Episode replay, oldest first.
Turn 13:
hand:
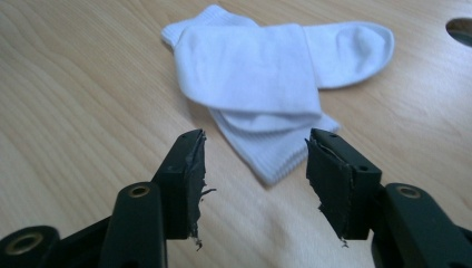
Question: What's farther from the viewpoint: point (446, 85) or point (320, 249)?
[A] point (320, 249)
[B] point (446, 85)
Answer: B

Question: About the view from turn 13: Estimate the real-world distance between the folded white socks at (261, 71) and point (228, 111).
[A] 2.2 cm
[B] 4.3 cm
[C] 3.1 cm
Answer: B

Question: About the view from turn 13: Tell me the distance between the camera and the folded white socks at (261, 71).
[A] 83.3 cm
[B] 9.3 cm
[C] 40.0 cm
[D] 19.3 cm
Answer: D

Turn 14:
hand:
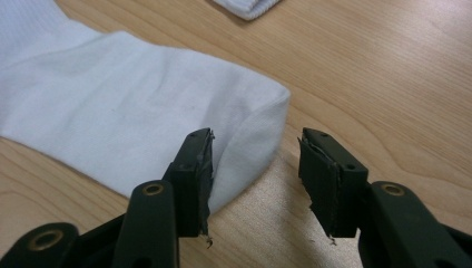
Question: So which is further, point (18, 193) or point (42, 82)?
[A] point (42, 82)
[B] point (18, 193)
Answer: A

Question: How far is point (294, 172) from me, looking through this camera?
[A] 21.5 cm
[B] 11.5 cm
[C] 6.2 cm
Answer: B

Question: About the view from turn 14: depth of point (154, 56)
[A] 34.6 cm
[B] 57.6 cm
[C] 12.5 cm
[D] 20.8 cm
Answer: C

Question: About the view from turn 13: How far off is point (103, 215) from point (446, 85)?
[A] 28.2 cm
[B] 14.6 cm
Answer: A

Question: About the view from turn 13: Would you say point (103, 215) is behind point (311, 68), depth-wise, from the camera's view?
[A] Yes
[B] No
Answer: B

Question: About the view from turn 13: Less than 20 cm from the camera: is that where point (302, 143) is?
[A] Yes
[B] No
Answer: A

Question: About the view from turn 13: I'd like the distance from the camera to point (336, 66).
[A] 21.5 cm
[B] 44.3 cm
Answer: A

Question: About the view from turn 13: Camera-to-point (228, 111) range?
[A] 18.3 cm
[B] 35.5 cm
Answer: A

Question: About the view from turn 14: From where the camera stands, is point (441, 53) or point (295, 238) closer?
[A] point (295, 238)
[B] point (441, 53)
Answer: A

